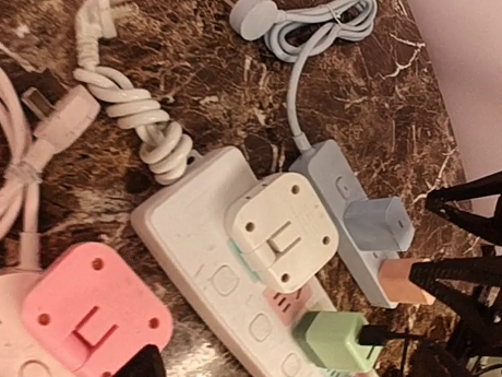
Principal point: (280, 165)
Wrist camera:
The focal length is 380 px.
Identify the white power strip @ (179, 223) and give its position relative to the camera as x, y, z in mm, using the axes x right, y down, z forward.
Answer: [-55, 32, 197]
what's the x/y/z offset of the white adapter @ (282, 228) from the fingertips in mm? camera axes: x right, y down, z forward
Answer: [-2, -17, 126]
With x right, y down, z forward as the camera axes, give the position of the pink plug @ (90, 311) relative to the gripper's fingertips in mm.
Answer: [-87, 11, 50]
